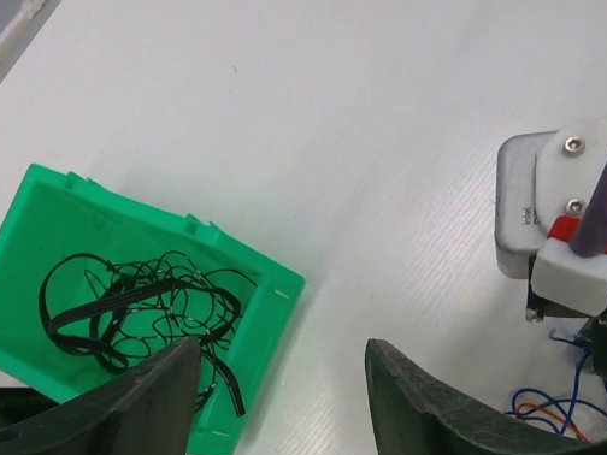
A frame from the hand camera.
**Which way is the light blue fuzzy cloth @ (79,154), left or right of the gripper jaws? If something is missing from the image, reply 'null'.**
null

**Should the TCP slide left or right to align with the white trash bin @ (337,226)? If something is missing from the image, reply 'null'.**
null

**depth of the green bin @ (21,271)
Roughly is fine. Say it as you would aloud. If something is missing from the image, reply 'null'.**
Thirty centimetres

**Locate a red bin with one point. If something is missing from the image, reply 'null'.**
null

